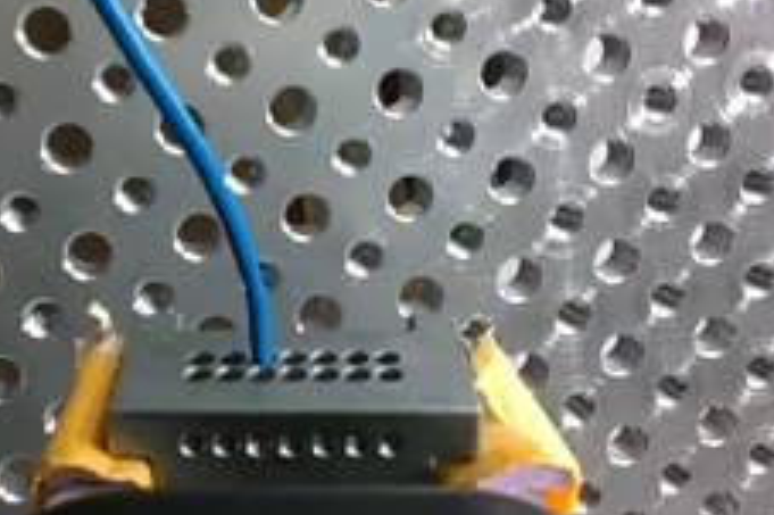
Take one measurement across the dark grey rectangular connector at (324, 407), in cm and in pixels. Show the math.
Actual size ≈ 4.3 cm
Endpoints: (114, 407), (479, 407)
Apparent size = 479 - 114 = 365 px
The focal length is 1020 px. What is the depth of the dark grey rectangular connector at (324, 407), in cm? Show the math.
Distance = focal length · actual size / apparent size = 1020 · 4.3 / 365 = 12.0 cm
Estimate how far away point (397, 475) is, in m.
0.121
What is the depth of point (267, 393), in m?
0.122
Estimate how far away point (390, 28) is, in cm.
18.4
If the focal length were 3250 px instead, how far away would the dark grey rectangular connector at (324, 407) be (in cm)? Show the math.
Distance = focal length · actual size / apparent size = 3250 · 4.3 / 365 = 38.3 cm
